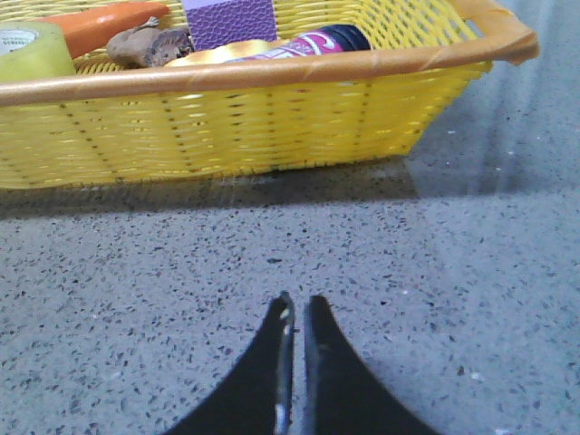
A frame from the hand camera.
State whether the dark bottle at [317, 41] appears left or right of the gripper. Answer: right
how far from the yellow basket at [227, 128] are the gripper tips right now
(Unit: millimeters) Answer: 105
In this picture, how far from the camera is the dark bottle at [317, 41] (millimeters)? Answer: 233
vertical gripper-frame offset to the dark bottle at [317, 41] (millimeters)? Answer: up by 71
